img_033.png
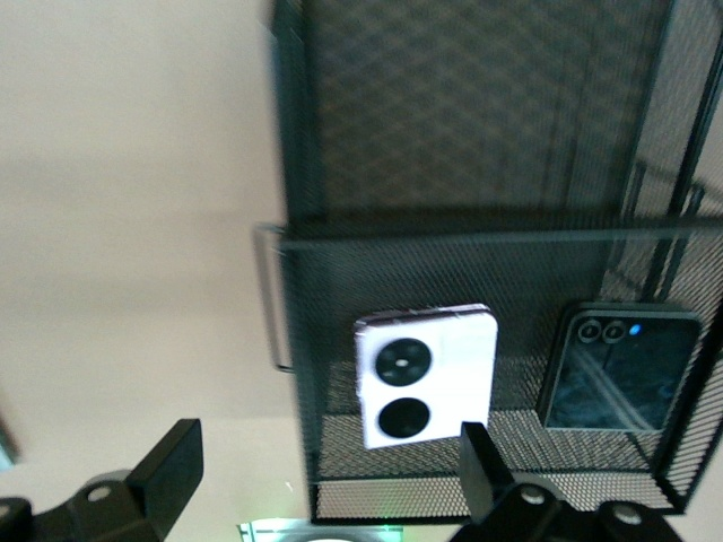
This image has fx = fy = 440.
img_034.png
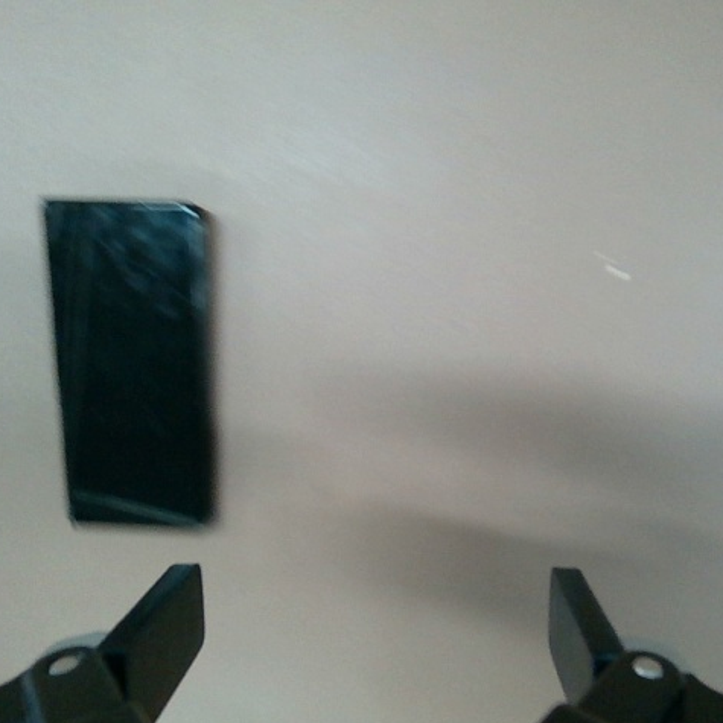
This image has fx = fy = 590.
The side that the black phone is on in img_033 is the right.
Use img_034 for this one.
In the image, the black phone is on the left.
